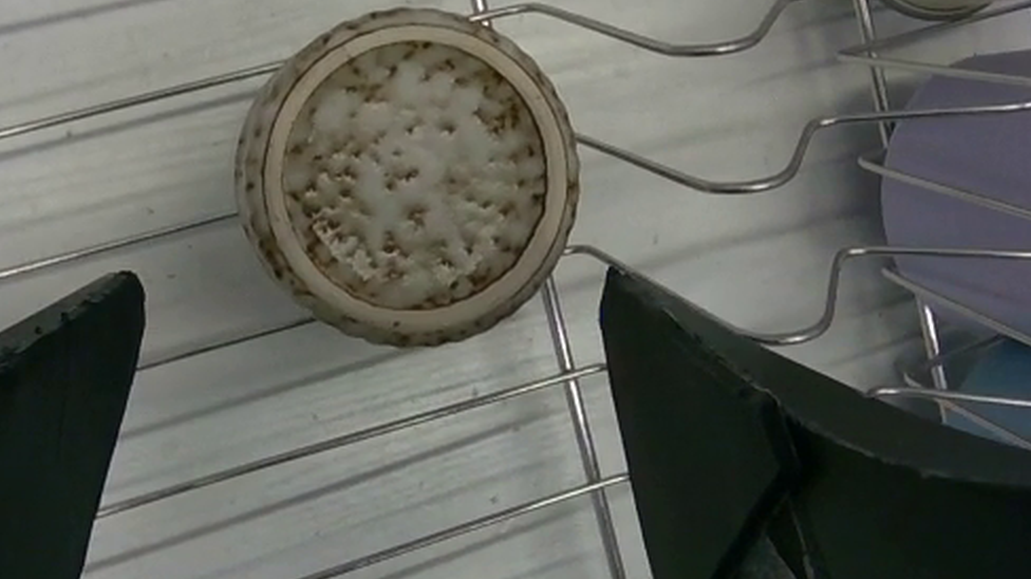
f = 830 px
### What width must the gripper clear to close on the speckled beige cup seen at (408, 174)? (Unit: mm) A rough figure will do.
Maybe 63 mm.

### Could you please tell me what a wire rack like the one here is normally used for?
Holding dishes while they dry

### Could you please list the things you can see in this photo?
I can see a round speckled piece of crockery, a metal wire rack, parts of a purple item and a blue item, part of another round item, two dark gripper fingers and a pale surface.

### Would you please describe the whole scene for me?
A round, speckled ceramic-looking piece rests with its base facing the camera on a metal wire rack, above a pale surface with soft shadows. Parts of a purple item and a blue item show among the wires on the right, with the edge of another round item in the top right corner. Two dark gripper fingers reach in from the lower left and lower right.

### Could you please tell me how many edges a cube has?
A cube has twelve edges.

